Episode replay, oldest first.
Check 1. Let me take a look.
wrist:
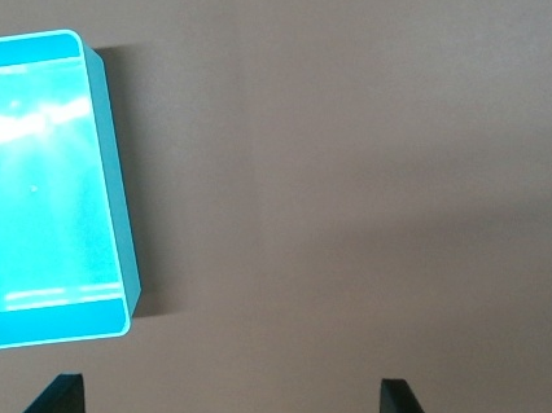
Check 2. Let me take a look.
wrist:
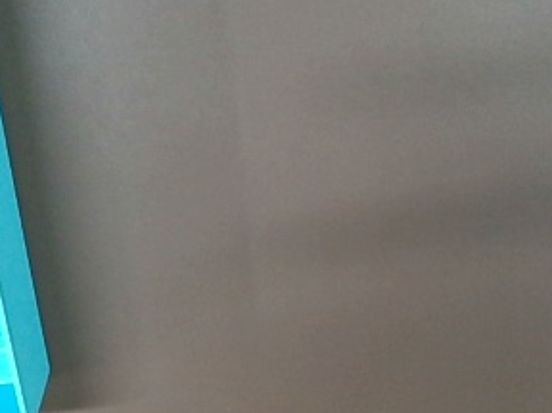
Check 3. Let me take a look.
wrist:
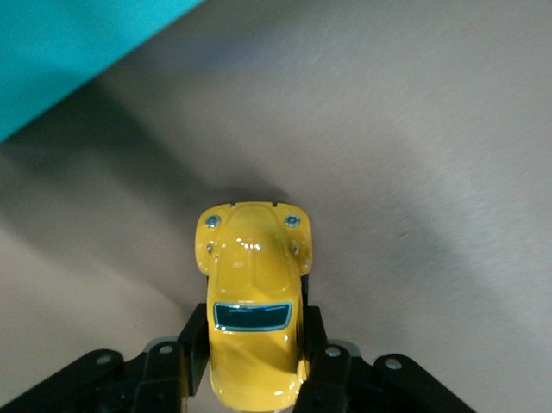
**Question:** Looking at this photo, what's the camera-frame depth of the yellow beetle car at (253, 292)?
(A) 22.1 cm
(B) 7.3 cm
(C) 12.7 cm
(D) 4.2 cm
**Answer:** C

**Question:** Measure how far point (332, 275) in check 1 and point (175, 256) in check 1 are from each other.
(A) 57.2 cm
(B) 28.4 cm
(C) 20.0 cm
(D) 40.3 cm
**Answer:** C

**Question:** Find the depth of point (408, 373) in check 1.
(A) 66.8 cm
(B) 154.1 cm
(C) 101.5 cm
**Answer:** A

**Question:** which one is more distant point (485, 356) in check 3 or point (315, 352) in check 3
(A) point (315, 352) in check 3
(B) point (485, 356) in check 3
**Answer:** B

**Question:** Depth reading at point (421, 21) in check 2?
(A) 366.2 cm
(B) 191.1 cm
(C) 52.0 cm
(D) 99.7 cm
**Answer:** C

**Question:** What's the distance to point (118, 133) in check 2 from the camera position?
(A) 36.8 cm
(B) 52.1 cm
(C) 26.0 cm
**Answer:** B

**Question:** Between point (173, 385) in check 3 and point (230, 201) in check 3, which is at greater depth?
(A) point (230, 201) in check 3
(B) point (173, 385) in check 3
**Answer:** A

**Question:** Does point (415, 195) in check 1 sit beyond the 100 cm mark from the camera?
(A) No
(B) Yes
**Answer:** A

